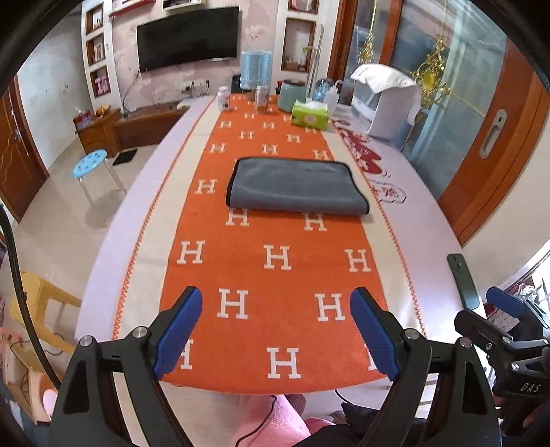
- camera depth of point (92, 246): 113.2 cm
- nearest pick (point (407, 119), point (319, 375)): point (319, 375)
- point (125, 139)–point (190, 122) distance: 188.0 cm
